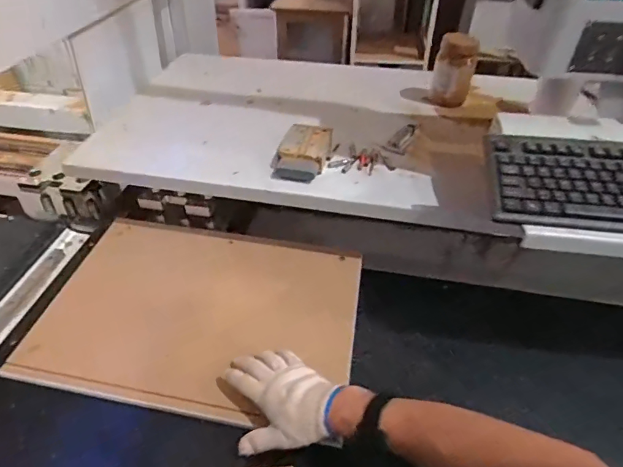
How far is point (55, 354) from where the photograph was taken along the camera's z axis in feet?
2.23

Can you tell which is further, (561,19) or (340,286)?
(340,286)

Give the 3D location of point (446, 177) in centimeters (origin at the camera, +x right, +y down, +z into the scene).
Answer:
(23.5, -9.9, 82.6)

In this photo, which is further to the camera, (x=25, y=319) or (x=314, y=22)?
(x=314, y=22)

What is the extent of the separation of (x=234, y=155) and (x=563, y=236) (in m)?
0.56

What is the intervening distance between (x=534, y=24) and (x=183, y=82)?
30.06 inches

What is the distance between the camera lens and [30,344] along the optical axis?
68.7cm

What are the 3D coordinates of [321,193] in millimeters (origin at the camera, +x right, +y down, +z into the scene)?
(16, -69, 796)

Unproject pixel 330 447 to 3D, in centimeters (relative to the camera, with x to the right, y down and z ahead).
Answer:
(2.4, 28.6, 61.5)

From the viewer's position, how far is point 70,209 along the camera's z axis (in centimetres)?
95.8

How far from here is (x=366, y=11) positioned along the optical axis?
2106 millimetres

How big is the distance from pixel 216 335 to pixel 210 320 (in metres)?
0.03

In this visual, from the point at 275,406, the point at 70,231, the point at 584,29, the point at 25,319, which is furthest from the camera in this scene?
the point at 70,231

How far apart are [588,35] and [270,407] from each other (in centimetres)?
65.2

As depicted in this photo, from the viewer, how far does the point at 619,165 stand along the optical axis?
628 mm

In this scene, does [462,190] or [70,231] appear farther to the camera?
[70,231]

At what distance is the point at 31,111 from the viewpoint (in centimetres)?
141.0

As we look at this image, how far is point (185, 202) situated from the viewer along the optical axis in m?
0.88

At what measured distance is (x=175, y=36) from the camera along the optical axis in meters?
1.29

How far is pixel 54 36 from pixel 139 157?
0.27 metres

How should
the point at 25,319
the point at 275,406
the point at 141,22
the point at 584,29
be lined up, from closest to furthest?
1. the point at 275,406
2. the point at 584,29
3. the point at 25,319
4. the point at 141,22

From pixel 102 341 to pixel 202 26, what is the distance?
1.01 meters

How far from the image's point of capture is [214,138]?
90.9 cm
